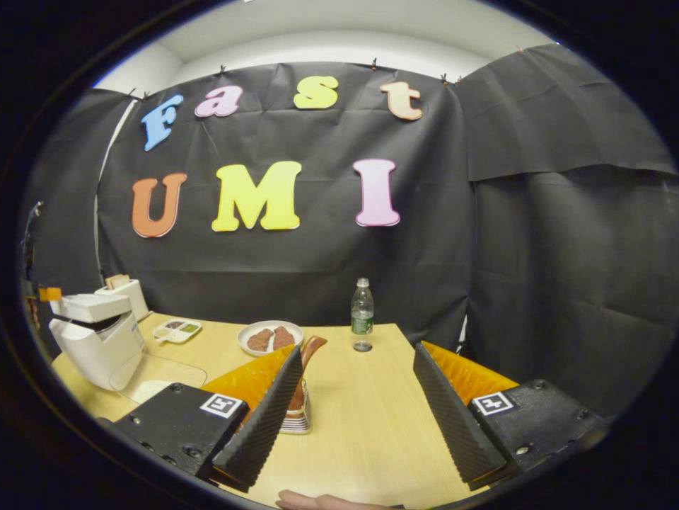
Q1. Tell me which of point 436,402 and point 428,301 sits nearer to the lens. Return JSON.
A1. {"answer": "point 436,402"}

Q2. What's the depth to point 230,154? Use cm. Round it. Return JSON.
A2. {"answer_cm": 76}

Q3. Give me the depth of point 305,302. Use cm. Round it. Return JSON.
A3. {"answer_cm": 83}

Q4. Which of point 369,329 and point 249,217 is the camera farther from? Return JSON.
A4. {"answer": "point 249,217"}

Q5. Can you measure point 436,402 to point 369,329? Use cm. Round it. Return JSON.
A5. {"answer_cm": 52}

Q6. Q: distance between point 451,251 and point 305,302? Use cm. Round it. Return JSON.
A6. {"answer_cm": 63}

Q7. What's the length of the vector from point 230,154 to point 249,217? Use cm. Round it. Return JSON.
A7. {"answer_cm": 33}

